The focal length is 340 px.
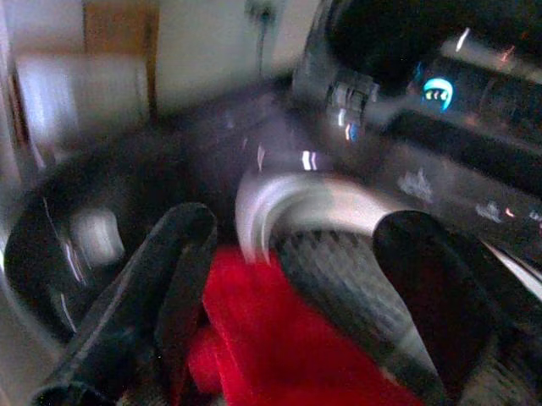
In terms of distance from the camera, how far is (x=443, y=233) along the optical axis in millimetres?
79

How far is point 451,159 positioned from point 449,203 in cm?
5.3

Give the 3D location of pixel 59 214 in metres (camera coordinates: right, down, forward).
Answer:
(-0.120, 0.009, 0.193)

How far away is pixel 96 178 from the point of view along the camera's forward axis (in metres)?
0.21

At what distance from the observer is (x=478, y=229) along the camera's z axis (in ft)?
1.28

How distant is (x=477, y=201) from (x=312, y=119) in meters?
0.21

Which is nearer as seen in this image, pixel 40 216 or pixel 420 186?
pixel 40 216

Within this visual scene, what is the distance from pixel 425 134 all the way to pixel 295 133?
150mm

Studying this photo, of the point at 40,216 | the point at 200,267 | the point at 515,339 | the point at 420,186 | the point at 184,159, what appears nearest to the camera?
the point at 515,339

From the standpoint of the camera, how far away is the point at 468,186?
1.251ft

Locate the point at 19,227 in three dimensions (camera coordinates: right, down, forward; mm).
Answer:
(-130, 14, 175)

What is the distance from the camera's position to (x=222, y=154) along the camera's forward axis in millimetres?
349

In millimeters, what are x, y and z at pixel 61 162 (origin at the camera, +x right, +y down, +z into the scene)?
(-126, -22, 204)

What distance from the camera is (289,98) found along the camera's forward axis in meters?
0.41

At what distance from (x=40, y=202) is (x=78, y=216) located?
21mm

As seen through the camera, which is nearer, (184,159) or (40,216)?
(40,216)

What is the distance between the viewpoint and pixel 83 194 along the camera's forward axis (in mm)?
206

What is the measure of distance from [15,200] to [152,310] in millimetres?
166

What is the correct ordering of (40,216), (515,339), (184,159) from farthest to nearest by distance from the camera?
(184,159)
(40,216)
(515,339)

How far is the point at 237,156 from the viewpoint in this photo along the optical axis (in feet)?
1.23

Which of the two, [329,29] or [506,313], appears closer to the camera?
[506,313]

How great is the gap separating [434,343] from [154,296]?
2.49 inches

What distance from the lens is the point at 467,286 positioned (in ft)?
0.22
